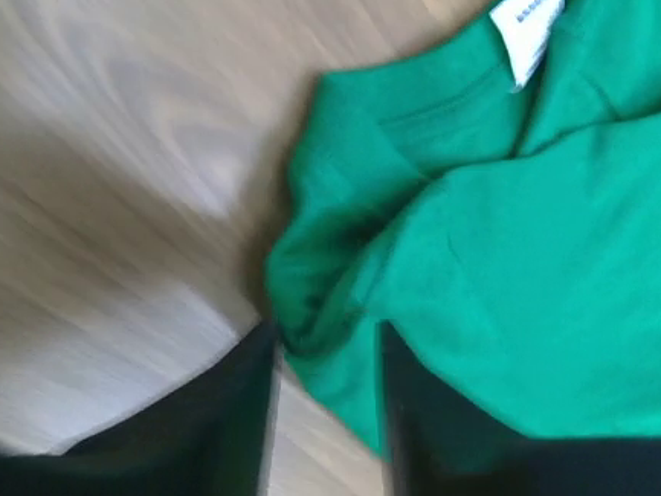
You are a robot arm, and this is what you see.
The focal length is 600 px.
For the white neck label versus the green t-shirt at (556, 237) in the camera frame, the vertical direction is up.
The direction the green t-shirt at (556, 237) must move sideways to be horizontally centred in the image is left.
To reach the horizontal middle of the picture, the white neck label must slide left.
